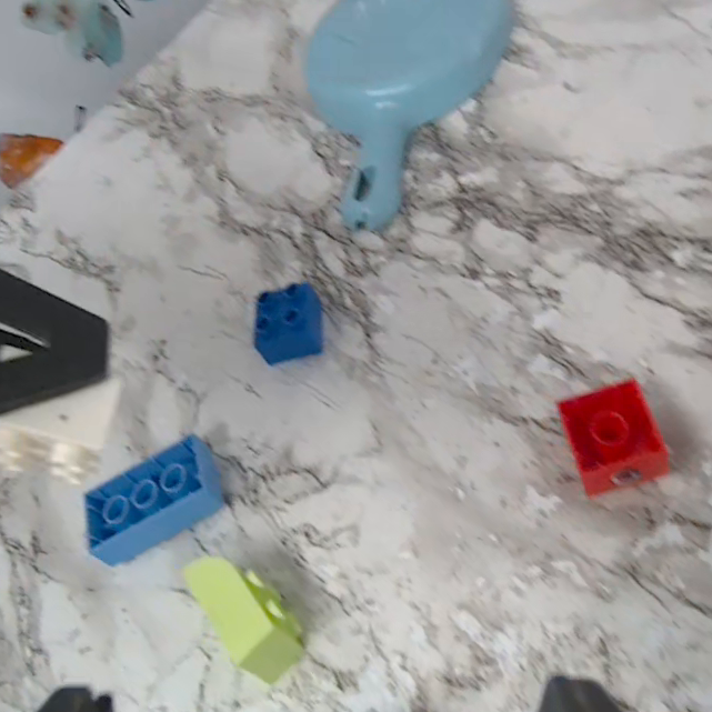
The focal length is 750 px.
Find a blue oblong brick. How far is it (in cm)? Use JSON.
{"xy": [152, 498], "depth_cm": 35.3}
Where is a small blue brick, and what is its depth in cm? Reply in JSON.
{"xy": [289, 323], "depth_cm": 38.1}
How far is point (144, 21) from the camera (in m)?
0.69
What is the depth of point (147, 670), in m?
0.33
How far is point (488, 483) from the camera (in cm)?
31.6
